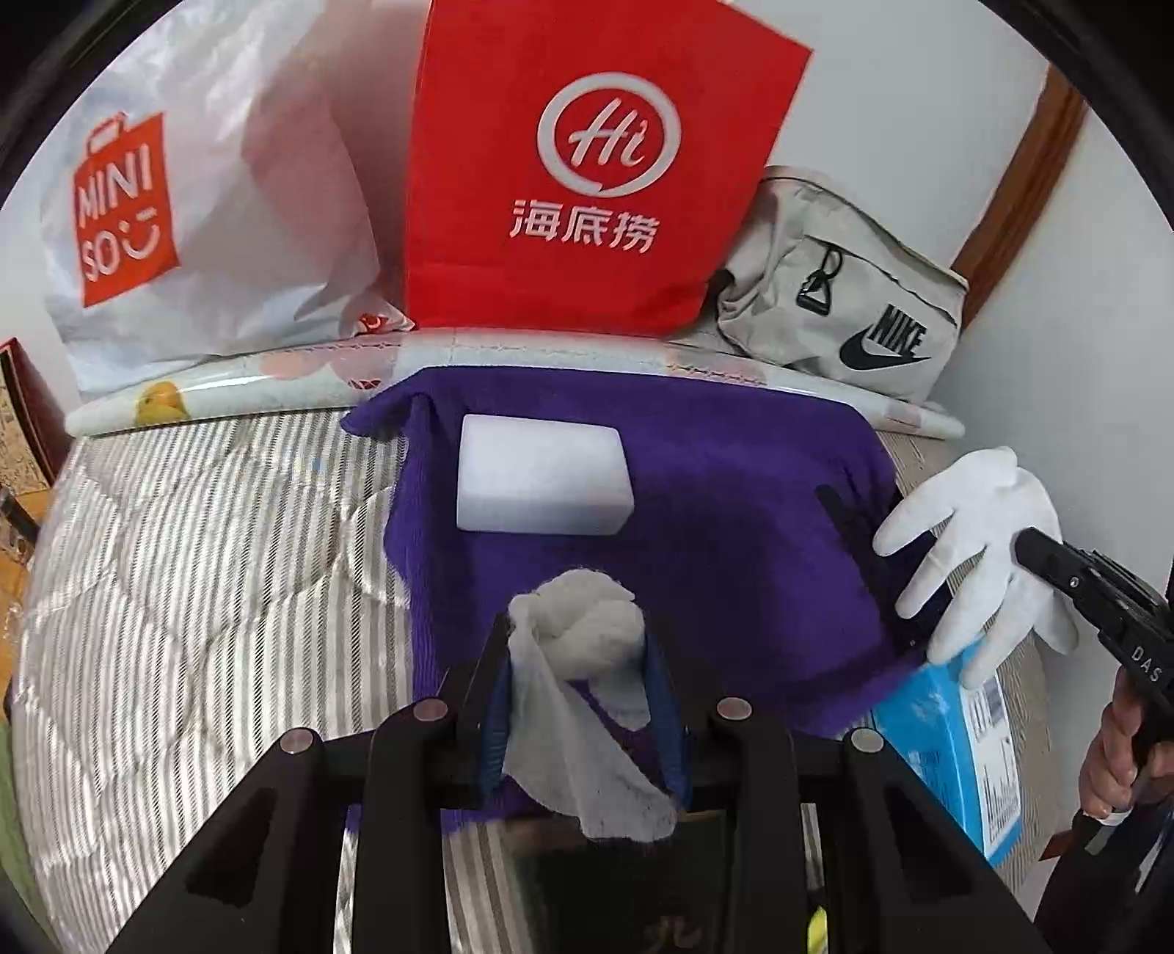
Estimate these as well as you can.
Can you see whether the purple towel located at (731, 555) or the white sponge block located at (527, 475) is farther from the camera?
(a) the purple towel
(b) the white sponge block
a
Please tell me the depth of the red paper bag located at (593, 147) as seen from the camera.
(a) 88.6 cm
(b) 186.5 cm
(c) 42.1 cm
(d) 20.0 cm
d
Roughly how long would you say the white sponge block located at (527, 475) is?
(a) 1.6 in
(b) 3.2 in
b
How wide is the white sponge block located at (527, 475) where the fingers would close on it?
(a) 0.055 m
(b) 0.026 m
a
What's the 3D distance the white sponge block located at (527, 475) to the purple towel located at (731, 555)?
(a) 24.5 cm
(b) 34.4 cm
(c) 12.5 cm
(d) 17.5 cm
c
